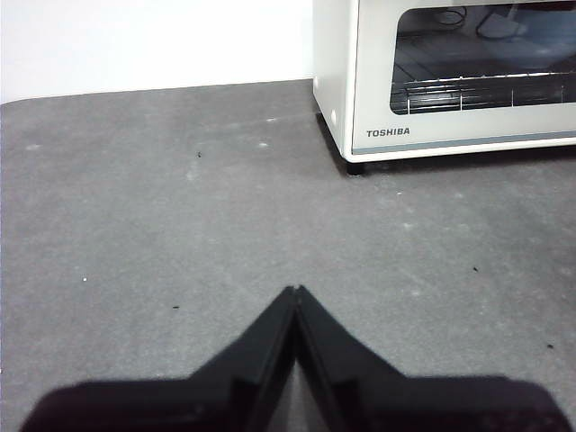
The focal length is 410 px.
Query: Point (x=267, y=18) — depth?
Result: 65 centimetres
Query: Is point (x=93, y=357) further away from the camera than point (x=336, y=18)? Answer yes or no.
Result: no
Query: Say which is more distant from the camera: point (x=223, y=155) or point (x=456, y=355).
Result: point (x=223, y=155)
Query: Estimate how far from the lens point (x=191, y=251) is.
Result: 33 centimetres
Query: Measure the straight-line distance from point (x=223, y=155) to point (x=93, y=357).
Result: 28 centimetres
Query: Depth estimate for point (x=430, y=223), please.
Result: 35 centimetres
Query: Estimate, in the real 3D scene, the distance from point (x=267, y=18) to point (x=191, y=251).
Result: 47 centimetres
